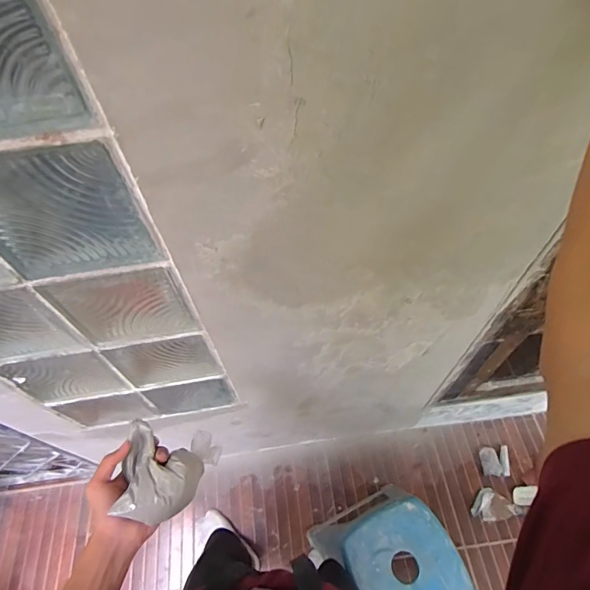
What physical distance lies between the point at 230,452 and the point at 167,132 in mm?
1219

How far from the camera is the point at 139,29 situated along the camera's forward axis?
0.993 feet

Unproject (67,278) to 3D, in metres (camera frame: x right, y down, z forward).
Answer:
(-0.300, -0.022, 0.521)

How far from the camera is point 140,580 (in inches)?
48.46

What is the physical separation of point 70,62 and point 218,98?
0.386ft

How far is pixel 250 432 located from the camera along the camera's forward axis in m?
1.199

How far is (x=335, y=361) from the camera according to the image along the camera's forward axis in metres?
0.872

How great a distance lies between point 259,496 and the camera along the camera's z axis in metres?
1.336

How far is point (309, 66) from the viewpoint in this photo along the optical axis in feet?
1.137

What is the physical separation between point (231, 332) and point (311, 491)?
0.888 metres

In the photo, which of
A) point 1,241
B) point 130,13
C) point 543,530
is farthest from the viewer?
point 1,241

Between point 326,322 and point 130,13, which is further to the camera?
point 326,322

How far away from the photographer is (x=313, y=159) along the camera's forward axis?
42.9 cm

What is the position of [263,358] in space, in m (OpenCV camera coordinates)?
(-0.064, 0.132, 0.817)

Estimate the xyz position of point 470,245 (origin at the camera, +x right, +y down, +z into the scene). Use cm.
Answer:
(25.9, -7.3, 58.4)

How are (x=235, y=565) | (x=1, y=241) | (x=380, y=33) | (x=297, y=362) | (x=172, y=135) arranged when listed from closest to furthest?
(x=380, y=33), (x=172, y=135), (x=1, y=241), (x=235, y=565), (x=297, y=362)

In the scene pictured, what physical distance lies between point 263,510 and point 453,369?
79.4 centimetres

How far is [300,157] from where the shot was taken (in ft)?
1.396

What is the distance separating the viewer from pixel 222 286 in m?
0.585

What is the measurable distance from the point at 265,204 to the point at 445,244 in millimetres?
277

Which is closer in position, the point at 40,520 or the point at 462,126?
the point at 462,126

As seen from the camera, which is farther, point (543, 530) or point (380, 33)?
point (380, 33)

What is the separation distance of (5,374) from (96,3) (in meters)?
0.653
